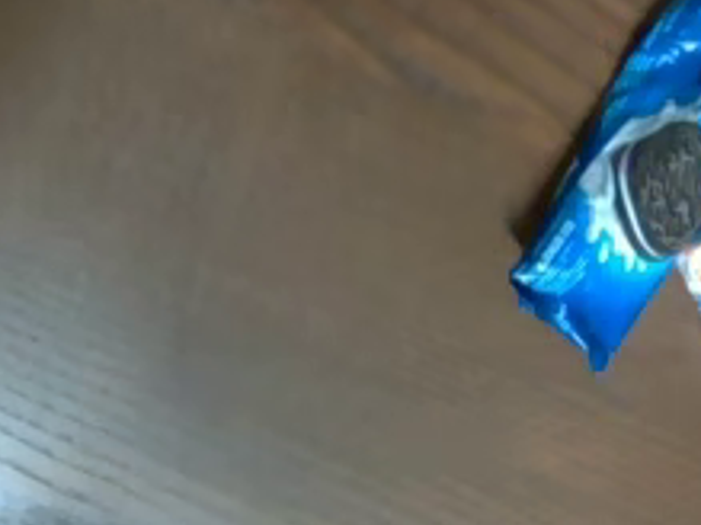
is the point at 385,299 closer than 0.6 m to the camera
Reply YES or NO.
YES

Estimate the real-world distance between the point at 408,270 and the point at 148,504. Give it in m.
0.12 m

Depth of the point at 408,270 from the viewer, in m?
0.38 m

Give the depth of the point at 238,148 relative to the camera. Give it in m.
0.36 m

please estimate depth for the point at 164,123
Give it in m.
0.36 m

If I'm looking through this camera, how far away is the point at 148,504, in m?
0.37 m

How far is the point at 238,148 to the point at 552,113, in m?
0.11 m

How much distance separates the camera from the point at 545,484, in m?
0.39 m

